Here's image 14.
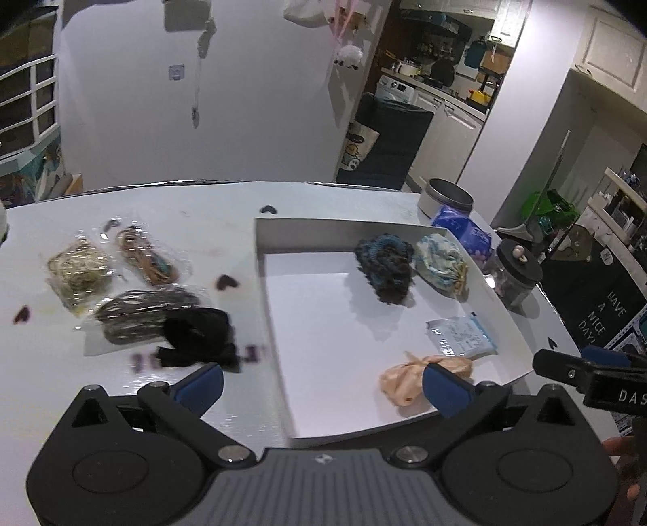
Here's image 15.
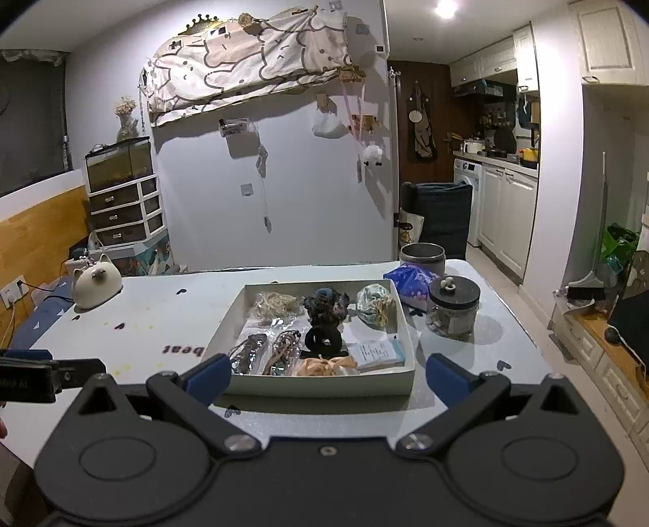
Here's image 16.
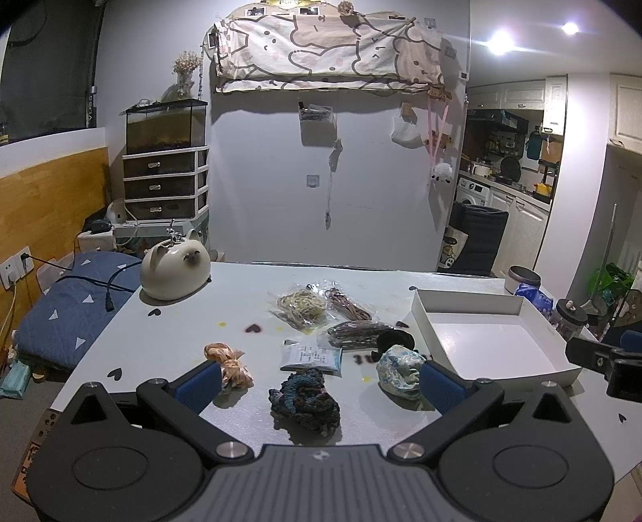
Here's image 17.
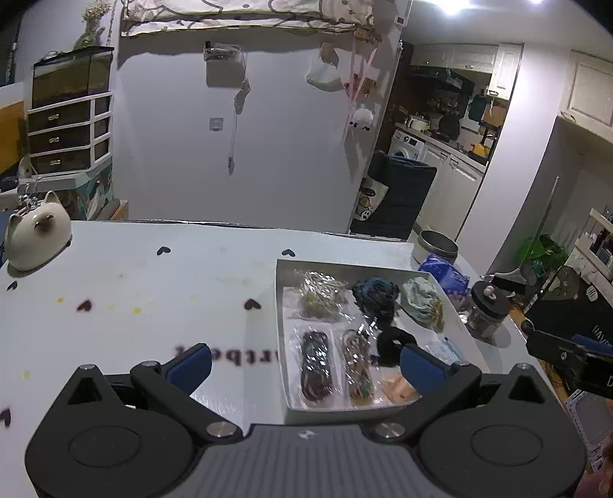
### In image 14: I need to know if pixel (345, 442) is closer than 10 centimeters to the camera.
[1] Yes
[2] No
2

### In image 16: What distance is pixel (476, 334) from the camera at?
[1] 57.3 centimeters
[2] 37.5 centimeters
1

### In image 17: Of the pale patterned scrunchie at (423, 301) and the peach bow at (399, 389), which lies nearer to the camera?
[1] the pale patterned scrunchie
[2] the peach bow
2

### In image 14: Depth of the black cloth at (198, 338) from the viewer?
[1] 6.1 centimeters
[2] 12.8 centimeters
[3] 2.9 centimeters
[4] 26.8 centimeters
4

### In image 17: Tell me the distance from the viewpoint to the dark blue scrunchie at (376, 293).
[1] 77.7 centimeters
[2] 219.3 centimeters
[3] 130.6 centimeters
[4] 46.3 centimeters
4

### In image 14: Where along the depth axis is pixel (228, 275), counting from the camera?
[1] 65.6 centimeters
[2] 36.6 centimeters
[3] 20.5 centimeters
2

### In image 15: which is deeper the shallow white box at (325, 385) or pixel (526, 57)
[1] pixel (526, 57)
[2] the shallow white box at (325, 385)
1

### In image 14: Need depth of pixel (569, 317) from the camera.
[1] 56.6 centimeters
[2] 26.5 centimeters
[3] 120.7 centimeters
3

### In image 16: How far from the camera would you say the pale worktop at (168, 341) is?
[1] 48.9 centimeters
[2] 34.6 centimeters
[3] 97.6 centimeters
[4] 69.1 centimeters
1

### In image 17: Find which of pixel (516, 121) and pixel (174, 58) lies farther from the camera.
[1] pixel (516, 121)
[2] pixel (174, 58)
1

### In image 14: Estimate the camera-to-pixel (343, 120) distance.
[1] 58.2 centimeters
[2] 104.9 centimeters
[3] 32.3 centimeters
2

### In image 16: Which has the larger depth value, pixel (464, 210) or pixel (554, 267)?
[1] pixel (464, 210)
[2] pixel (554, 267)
2

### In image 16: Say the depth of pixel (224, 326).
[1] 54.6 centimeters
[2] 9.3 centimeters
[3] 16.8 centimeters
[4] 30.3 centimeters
1

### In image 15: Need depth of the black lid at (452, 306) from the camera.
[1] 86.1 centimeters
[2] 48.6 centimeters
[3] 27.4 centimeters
2

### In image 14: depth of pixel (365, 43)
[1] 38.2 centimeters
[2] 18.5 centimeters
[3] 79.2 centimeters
3

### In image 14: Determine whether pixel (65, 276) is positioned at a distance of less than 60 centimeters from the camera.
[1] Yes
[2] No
1

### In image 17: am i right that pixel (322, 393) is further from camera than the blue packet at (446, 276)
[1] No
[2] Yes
1

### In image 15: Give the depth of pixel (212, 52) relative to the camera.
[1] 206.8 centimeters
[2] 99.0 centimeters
2

